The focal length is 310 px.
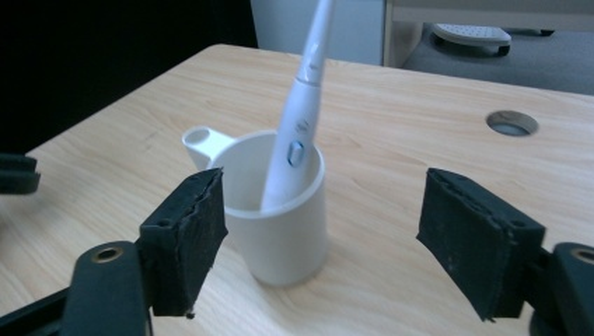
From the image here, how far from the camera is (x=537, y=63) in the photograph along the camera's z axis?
1522 mm

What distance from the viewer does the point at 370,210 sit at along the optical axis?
276mm

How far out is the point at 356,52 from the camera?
1.47 m

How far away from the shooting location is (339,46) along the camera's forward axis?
4.863 feet

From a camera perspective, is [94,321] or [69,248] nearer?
[94,321]

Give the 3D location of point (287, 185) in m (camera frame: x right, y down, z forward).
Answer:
(-0.005, 0.011, 0.192)

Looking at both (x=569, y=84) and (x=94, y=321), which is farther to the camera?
(x=569, y=84)

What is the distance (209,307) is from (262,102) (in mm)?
288

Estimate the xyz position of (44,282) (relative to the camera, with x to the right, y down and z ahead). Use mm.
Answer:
(-224, 102, 268)

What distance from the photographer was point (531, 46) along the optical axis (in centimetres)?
165.0

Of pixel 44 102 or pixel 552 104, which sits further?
pixel 44 102

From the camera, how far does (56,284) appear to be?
10.40 inches

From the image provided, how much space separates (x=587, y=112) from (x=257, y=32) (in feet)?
4.63

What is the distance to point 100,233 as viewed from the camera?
30.2 cm

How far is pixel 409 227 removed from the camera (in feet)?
0.84

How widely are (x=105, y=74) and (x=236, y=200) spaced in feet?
3.64

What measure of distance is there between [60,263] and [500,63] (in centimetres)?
192.3
